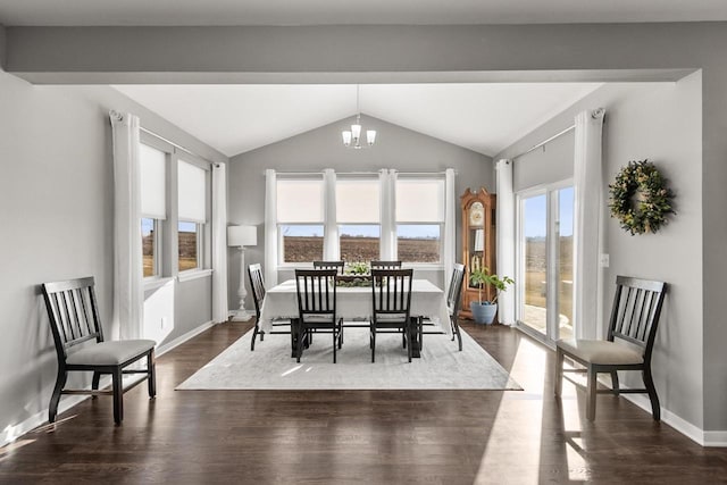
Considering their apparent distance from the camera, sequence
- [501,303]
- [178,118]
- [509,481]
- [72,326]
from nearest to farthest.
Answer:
[509,481]
[72,326]
[178,118]
[501,303]

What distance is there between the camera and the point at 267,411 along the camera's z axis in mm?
3184

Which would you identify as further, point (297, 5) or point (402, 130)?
point (402, 130)

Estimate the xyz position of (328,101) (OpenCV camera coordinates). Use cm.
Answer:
(-47, -193, 589)

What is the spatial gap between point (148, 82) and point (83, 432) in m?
2.40

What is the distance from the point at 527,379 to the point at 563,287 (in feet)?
4.89

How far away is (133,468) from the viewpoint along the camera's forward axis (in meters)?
2.42

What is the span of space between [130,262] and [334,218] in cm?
352

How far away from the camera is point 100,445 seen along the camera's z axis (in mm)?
2678

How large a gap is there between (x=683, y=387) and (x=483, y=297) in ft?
11.9

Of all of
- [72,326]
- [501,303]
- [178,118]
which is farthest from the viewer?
[501,303]

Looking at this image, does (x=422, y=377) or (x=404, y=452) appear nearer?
(x=404, y=452)

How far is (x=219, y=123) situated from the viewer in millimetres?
5500

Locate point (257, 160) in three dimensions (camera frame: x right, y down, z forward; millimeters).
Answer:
(-1714, -1320, 6953)

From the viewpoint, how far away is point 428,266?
698cm

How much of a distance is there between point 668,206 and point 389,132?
456cm

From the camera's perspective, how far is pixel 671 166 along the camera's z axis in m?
3.00

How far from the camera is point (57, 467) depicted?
7.97ft

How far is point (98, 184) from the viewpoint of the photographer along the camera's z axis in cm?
366

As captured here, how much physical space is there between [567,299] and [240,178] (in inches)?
199

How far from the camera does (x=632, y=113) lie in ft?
11.2

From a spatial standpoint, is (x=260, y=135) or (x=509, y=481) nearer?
(x=509, y=481)

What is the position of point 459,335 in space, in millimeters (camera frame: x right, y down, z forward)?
(1057, 1026, 4746)
